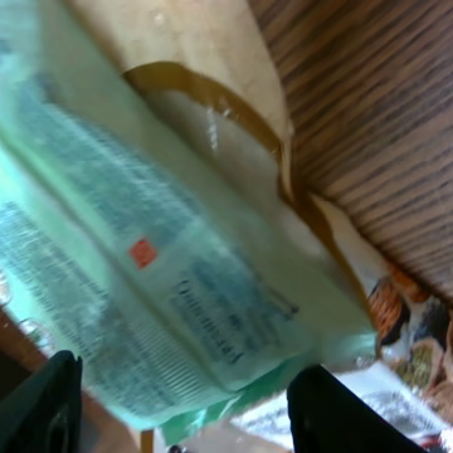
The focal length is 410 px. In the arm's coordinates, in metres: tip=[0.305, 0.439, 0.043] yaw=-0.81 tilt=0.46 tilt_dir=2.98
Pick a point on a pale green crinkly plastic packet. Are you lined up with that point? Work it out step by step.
Pale green crinkly plastic packet: at (141, 272)
Going straight down, the gripper lands at: (194, 374)
Offset right in the image ≈ -0.016 m
Offset up in the image ≈ 0.021 m
Image right, in the arm's axes = (cos(yaw), sin(yaw)) = (cos(-0.81), sin(-0.81)) = (0.689, -0.724)
Image up, in the arm's axes = (-sin(yaw), cos(yaw)) = (0.724, 0.689)
Move = offset right × image right + offset up × image up = -0.016 × (0.689, -0.724) + 0.021 × (0.724, 0.689) = (0.004, 0.026) m
New position = tip + move = (0.305, 0.439) + (0.004, 0.026) = (0.309, 0.465) m
Length of the move = √(0.004² + 0.026²) = 0.026 m
Lined up (within 0.02 m)? 0.026 ≥ 0.02, so no
